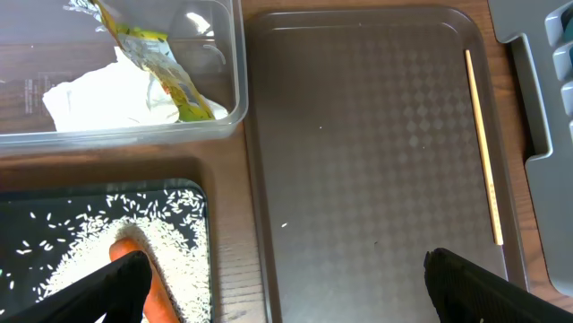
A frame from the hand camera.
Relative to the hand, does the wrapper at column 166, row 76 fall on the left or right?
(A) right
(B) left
B
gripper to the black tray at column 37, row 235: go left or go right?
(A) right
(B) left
B
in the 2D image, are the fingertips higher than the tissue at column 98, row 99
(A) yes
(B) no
B
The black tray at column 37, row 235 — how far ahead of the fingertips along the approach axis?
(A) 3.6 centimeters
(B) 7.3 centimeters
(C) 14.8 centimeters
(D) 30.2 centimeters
C
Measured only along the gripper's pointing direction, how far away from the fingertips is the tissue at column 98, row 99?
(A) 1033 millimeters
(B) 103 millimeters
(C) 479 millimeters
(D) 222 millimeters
D
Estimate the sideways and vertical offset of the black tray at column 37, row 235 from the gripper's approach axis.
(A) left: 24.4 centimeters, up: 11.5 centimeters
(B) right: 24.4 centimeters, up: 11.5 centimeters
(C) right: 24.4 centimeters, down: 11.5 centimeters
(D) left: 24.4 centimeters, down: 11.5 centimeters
D
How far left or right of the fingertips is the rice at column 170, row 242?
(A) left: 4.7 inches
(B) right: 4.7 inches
A
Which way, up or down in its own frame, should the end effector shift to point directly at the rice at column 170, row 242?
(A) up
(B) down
B
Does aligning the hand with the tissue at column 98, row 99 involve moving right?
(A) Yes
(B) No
B
